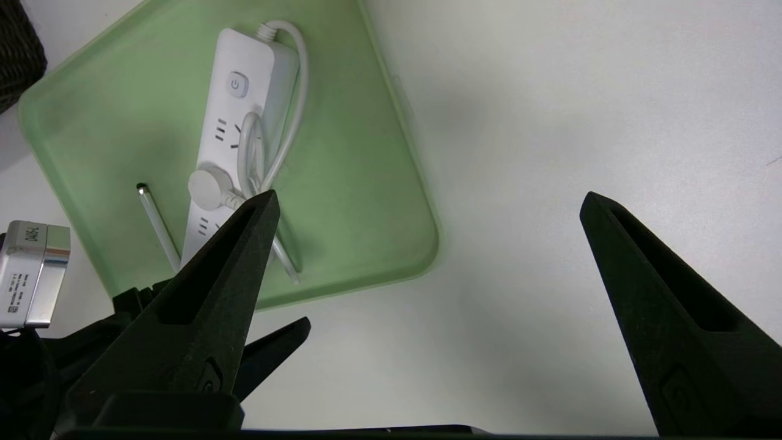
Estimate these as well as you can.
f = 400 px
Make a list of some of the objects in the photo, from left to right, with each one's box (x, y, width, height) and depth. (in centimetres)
- green tray: [19, 0, 420, 309], 36.1 cm
- white stylus pen: [136, 183, 45, 90], 37.9 cm
- white power strip: [181, 29, 118, 238], 27.3 cm

